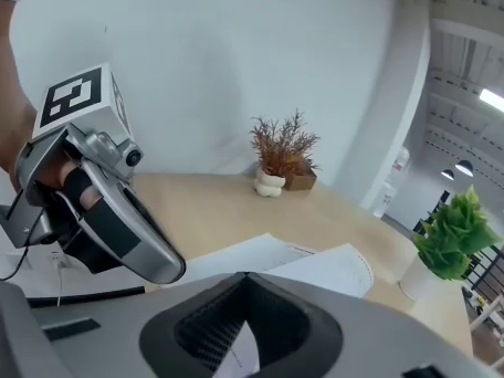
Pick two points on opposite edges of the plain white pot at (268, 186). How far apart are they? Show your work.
Real span ≈ 9.8 cm
Edges: (254, 180), (281, 189)
Apparent span = √((281 − 254)² + (189 − 180)²) = 28 px
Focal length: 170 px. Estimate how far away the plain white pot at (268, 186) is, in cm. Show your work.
Depth = focal length × real span / apparent span = 170 × 9.8 / 28 = 59.5 cm
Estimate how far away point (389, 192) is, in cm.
163.9
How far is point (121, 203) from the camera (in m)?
0.10
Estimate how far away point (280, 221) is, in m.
0.46
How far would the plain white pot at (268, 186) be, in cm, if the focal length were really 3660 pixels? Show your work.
Depth = focal length × real span / apparent span = 3660 × 9.8 / 28 = 1281.0 cm
